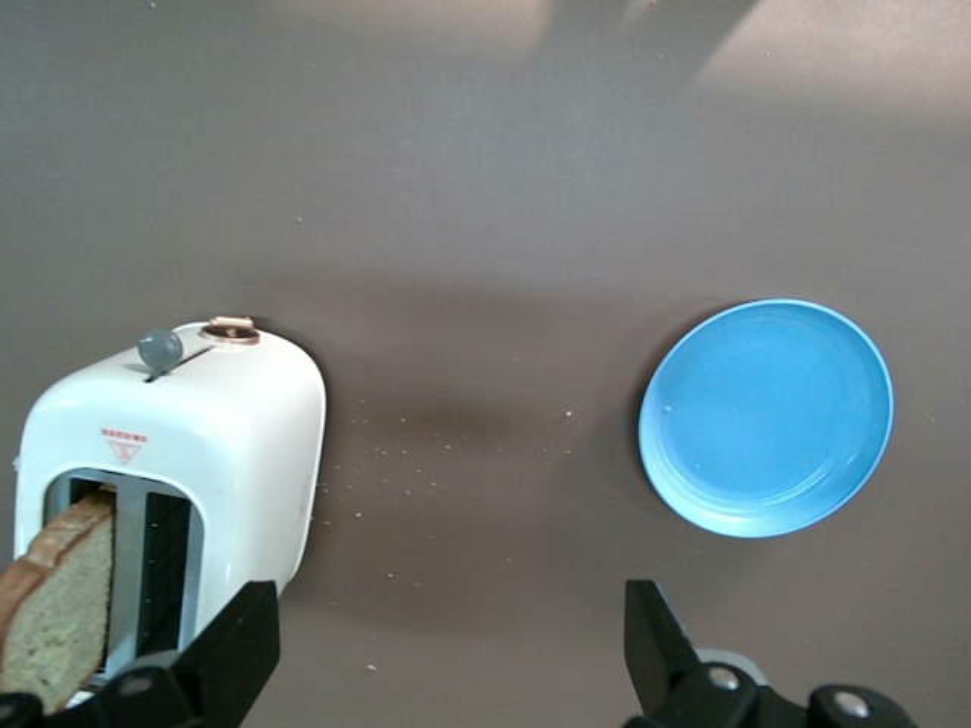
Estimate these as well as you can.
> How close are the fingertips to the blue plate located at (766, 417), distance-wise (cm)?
I'd put it at 39.3 centimetres.
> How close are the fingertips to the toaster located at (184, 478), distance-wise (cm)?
I'd put it at 21.9 centimetres.
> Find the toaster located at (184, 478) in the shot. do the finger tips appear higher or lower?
In the shot, the finger tips appear lower than the toaster located at (184, 478).
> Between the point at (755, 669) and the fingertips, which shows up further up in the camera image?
In the camera image, the fingertips appear further up.
